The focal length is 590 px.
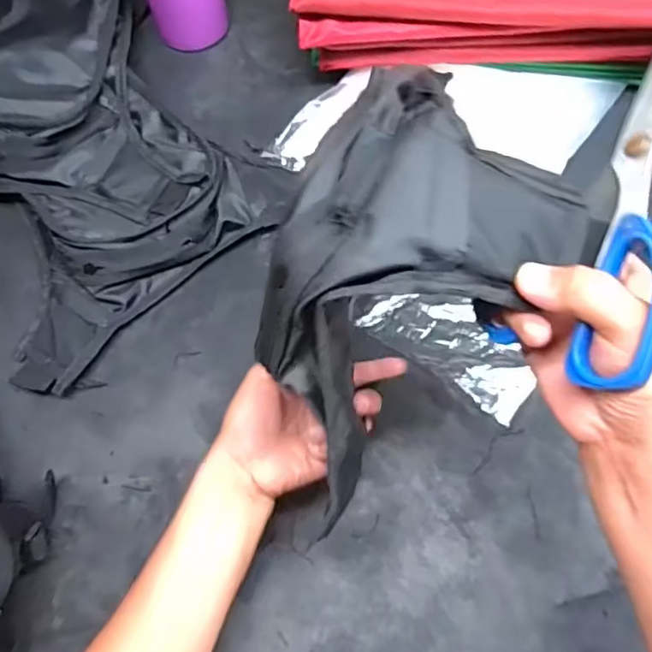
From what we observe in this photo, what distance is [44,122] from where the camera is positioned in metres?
0.557

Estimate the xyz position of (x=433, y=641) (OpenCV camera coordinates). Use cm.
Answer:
(7.5, 22.1, 41.4)

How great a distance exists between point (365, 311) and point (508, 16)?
0.956ft

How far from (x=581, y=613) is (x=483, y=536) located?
82mm

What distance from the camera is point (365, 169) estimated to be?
0.294 m

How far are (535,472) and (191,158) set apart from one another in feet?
1.343

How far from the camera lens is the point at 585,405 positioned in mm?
281

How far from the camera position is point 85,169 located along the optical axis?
1.800ft

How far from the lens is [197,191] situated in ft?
1.765

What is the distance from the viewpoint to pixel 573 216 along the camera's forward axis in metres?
0.279

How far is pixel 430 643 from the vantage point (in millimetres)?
413

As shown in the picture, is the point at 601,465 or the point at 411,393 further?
the point at 411,393

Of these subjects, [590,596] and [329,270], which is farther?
[590,596]

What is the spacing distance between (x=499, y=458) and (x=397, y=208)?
0.874ft

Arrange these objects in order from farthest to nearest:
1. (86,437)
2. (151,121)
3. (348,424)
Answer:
1. (151,121)
2. (86,437)
3. (348,424)

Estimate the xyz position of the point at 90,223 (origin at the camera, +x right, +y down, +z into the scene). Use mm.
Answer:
(-211, -92, 528)

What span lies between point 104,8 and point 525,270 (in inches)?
21.78

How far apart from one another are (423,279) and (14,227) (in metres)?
0.452

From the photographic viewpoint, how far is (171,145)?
0.562 m

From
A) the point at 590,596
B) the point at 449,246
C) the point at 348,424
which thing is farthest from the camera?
the point at 590,596

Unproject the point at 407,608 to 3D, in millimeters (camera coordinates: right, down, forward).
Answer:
(59, 203, 423)

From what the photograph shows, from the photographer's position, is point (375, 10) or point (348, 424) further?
point (375, 10)

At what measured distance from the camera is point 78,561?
442 millimetres
